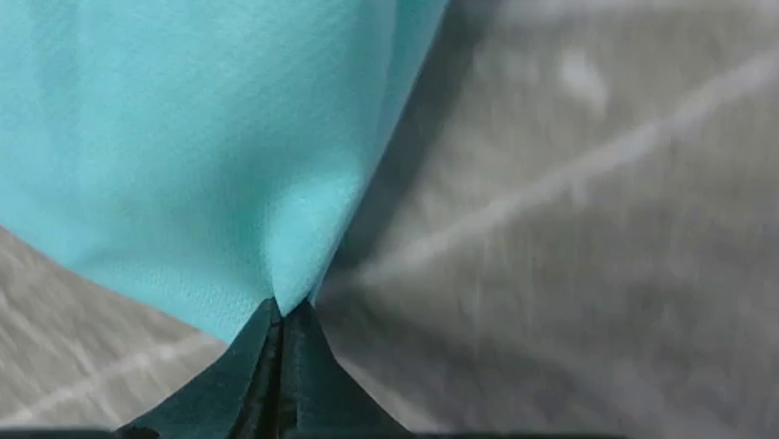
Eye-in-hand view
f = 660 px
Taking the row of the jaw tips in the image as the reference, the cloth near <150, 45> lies above it.
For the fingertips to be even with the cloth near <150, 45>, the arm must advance 0.02 m.
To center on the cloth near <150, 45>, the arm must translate left.
